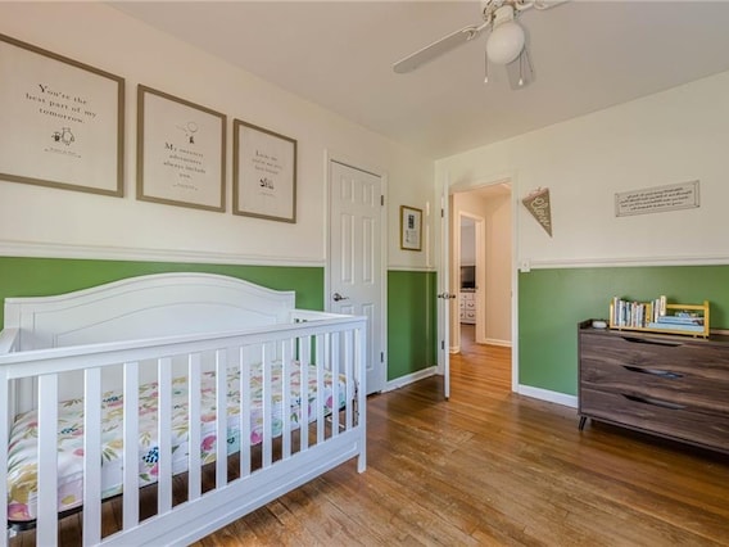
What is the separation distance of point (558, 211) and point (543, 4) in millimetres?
1897

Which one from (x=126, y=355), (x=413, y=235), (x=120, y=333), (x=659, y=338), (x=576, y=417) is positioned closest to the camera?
(x=126, y=355)

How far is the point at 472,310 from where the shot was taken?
620cm

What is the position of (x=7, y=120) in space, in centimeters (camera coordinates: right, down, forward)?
(-149, -64, 141)

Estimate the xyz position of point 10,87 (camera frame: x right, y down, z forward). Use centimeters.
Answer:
(-148, -78, 142)

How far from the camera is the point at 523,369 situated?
2.98m

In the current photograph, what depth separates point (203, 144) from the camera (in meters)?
1.95

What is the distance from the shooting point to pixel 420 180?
3537 mm

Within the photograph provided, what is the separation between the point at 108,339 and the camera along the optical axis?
5.31 feet

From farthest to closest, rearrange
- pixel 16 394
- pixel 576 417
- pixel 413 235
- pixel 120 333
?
pixel 413 235 > pixel 576 417 > pixel 120 333 > pixel 16 394

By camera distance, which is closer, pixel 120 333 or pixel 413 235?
pixel 120 333

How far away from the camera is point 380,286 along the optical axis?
3080mm

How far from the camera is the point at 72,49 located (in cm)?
157

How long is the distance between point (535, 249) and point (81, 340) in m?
3.18

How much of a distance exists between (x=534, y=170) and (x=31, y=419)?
3578 mm

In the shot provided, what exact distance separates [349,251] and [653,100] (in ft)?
8.11

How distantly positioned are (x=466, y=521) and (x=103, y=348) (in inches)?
61.6

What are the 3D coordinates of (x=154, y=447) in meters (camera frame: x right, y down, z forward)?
(-0.75, 0.63, 1.21)

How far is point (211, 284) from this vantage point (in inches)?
77.5

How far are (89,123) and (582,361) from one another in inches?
125

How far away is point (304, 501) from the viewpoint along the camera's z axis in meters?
1.58

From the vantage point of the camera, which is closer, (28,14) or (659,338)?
(28,14)

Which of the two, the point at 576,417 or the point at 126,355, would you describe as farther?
the point at 576,417
